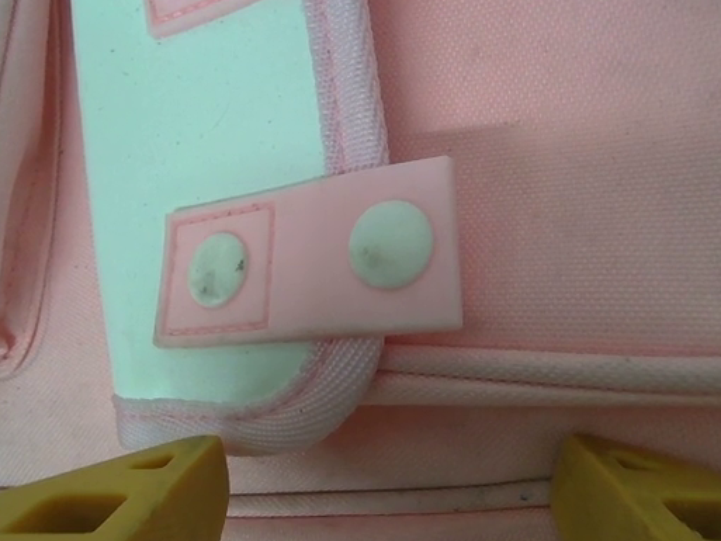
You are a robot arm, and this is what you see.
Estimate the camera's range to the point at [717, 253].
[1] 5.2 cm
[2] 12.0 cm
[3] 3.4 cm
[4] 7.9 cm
4

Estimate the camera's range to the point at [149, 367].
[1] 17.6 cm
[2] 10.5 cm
2

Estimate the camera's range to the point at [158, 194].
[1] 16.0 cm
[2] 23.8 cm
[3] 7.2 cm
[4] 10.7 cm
4

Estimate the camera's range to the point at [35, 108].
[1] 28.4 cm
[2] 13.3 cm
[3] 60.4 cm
2

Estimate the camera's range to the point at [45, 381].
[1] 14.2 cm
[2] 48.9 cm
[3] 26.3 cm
1

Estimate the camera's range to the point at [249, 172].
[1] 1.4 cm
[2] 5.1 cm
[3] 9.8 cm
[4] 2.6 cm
3

